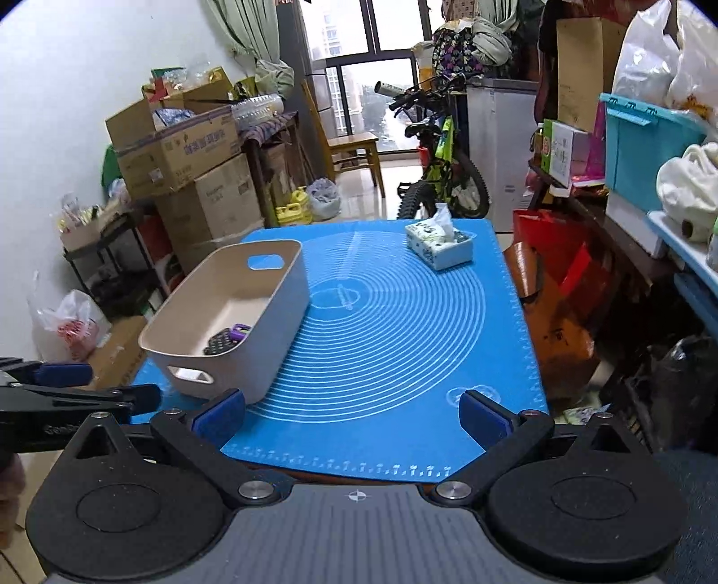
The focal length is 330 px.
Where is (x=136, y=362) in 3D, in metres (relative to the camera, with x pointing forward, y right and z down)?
(1.063, -0.836, 0.174)

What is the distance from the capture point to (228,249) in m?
0.624

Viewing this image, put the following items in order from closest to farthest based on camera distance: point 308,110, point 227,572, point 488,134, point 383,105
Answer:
point 227,572, point 488,134, point 308,110, point 383,105

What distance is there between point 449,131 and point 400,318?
1190mm

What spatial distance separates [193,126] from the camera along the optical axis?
99.2 cm

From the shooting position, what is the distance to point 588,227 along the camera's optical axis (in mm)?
998

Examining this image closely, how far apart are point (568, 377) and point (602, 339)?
0.161m

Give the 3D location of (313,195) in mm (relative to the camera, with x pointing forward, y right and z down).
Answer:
(2069, -288, -786)

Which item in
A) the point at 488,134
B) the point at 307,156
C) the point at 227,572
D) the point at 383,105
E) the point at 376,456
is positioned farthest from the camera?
the point at 383,105

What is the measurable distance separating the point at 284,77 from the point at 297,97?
0.775 ft

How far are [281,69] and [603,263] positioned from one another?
2.003 metres

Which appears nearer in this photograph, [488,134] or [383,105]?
[488,134]

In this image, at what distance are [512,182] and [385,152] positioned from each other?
2048mm

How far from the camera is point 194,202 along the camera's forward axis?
110.9cm

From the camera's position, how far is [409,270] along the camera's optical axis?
2.216ft

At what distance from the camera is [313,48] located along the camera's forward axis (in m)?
2.130

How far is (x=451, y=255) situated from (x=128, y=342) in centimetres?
112.1

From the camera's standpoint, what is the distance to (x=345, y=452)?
1.269 feet

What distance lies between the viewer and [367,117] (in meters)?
3.001

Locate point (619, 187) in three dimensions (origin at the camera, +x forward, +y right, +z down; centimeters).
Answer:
(64.0, 70.0, -34.6)

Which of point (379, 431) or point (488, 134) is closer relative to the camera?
point (379, 431)

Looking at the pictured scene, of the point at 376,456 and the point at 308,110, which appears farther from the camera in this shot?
the point at 308,110

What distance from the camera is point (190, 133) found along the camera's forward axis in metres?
0.990
